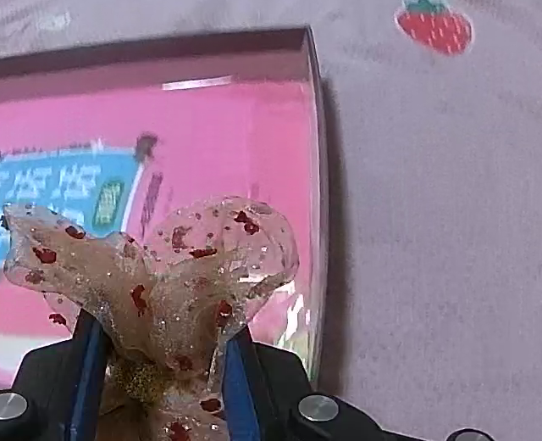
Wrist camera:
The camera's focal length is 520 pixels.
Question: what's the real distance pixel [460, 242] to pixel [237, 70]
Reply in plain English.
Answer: Straight line: 17.5 cm.

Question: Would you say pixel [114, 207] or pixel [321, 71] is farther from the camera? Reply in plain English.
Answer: The farther one is pixel [321, 71].

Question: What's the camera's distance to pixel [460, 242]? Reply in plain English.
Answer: Depth: 23.6 cm.

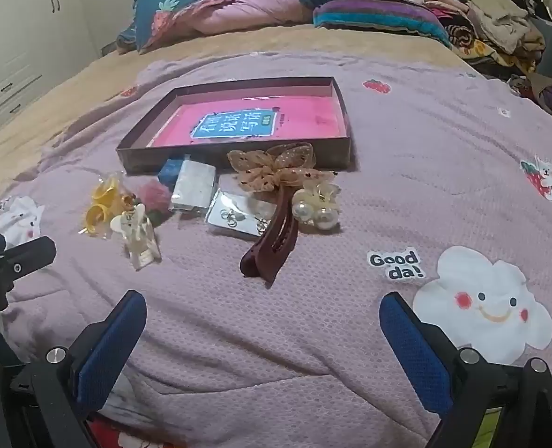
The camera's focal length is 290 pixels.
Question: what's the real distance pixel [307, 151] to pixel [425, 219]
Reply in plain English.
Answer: Straight line: 14.2 cm.

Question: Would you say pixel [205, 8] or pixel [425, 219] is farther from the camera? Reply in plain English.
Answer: The farther one is pixel [205, 8].

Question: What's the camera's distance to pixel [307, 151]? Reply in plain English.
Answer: Depth: 30.1 cm.

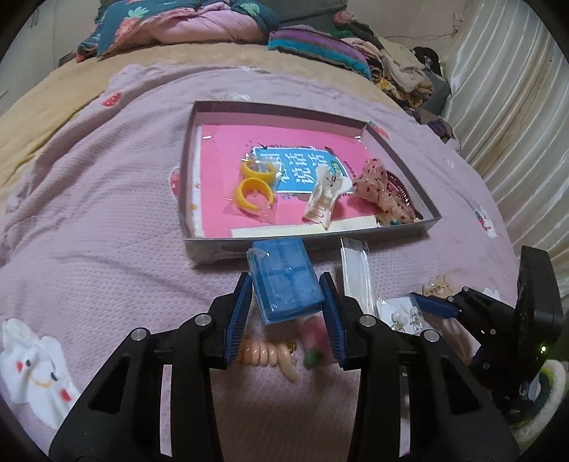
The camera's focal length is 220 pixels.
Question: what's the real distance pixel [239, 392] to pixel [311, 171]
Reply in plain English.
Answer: Straight line: 24.6 cm.

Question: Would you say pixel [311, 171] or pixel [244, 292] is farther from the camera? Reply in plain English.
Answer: The farther one is pixel [311, 171].

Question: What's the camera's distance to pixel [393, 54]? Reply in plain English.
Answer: Depth: 120.3 cm.

